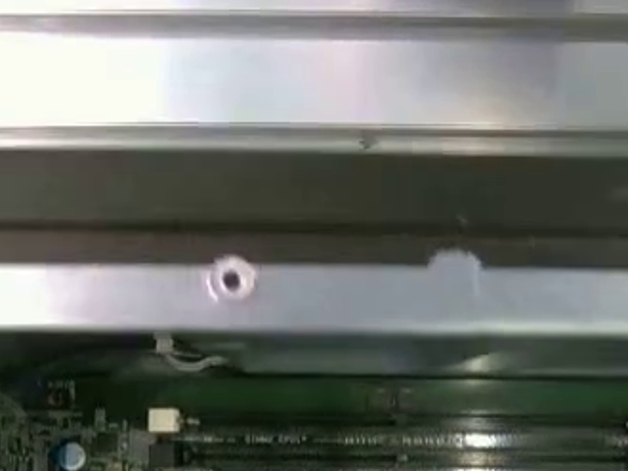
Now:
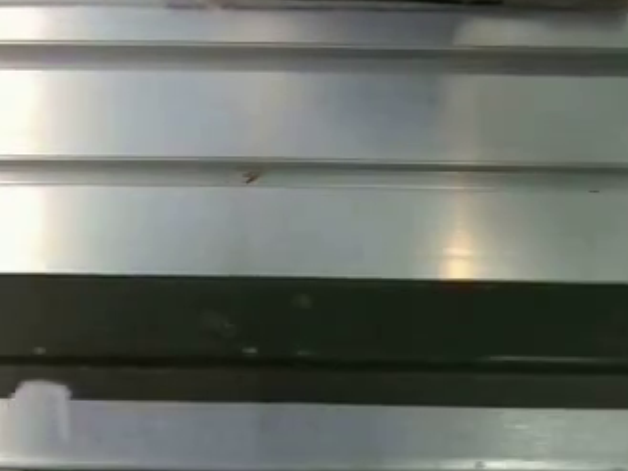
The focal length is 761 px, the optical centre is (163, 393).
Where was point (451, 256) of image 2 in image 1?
hidden
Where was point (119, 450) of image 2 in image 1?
[526, 315]
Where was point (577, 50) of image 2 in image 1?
out of view
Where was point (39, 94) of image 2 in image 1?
[162, 62]
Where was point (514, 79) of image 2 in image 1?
[625, 47]
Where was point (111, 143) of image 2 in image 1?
[233, 111]
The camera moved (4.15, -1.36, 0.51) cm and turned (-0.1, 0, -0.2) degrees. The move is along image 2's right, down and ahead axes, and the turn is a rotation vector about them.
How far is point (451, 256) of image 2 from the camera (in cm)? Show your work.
Match in image 1: hidden, so can't triangulate
Depth ≈ 25.0 cm
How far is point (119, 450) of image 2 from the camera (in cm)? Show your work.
Match in image 1: (526, 315)
Lens distortion: small
Corrected for the turn = (526, 315) rotated by (0.1, 0, 0.2) degrees = (526, 315)
Shift in x = 526 - 119 = 407 px
Pixels from centre = 526 - 163 = 363 px
Depth = (focal length · move right - pixels from centre · move ahead) / shift = (761 · 4.15 - 363 · 0.51) / 407 = (3158.15 - 185.13) / 407 = 2973.02 / 407 = 7.3 cm
